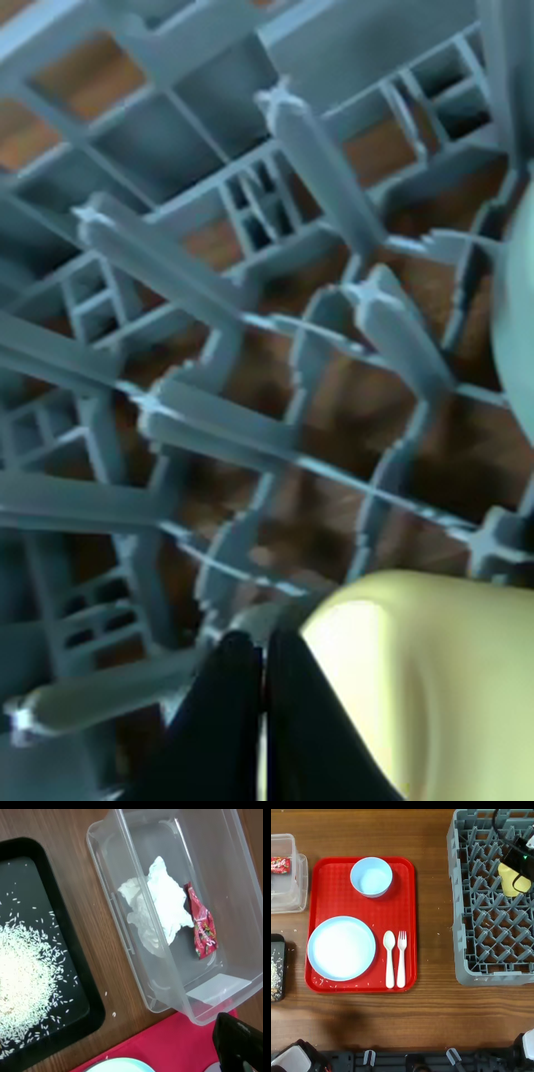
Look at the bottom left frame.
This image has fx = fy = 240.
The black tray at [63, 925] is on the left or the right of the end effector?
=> Confirmed: left.
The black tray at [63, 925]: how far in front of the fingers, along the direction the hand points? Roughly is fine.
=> I'd say 25 cm.
